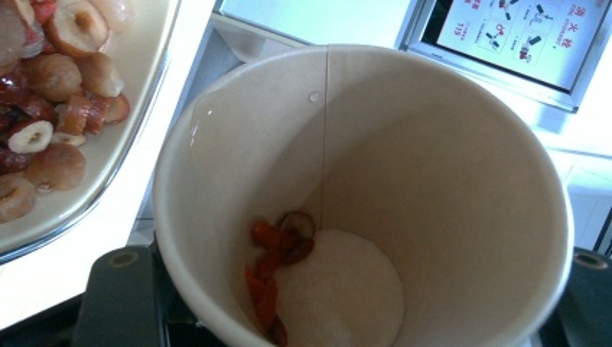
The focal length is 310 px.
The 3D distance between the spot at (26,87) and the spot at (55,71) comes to 1.1 centimeters.
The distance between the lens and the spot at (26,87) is 9.4 centimeters.
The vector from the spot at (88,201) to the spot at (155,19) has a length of 7.9 centimeters.
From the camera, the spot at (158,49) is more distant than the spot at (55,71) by 3.1 centimeters.
